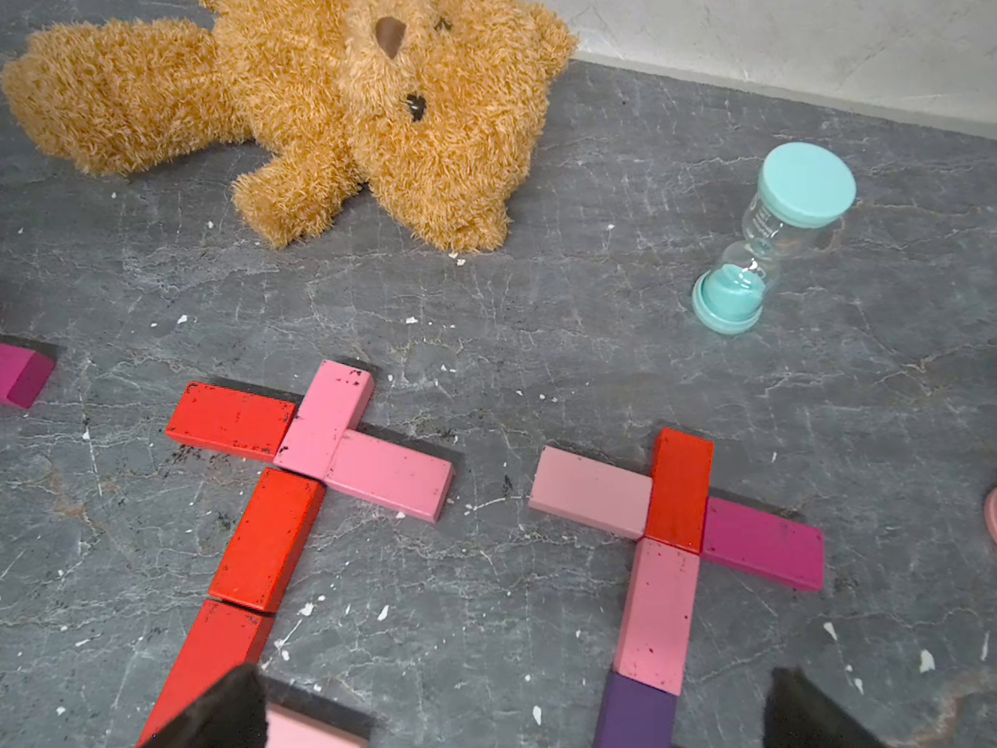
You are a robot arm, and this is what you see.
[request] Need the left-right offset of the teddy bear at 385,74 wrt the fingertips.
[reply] 0.073 metres left
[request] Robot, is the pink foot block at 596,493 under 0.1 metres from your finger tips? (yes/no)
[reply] no
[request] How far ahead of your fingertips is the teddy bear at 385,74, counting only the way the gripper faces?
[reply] about 0.240 metres
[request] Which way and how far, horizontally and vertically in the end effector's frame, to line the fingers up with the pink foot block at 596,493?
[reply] 0.036 metres right, then 0.068 metres down
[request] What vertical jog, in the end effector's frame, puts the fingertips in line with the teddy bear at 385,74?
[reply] 0.113 metres up
